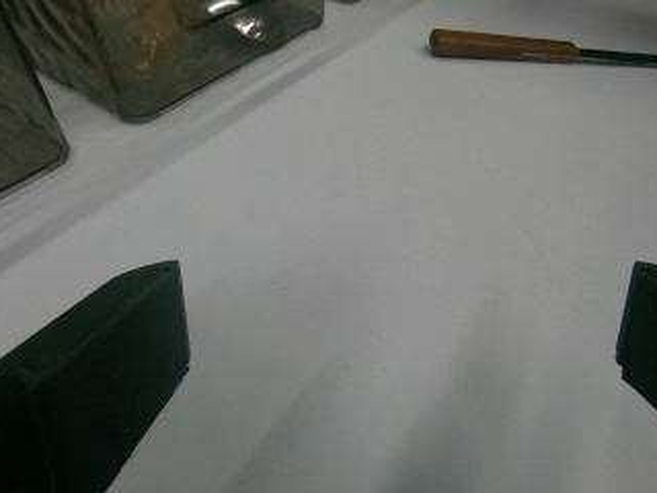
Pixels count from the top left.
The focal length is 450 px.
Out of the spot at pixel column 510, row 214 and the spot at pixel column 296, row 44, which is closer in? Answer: The spot at pixel column 510, row 214
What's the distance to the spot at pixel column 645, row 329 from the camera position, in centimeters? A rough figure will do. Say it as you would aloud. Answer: Seven centimetres
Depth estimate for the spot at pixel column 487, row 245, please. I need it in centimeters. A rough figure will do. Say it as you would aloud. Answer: Eighteen centimetres
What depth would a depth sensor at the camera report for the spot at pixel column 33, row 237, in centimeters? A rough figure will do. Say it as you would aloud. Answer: Seventeen centimetres
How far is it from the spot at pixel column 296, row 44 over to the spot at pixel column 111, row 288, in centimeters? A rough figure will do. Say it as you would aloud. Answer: Twenty-three centimetres
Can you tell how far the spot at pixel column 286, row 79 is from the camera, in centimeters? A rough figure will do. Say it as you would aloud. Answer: Twenty-five centimetres
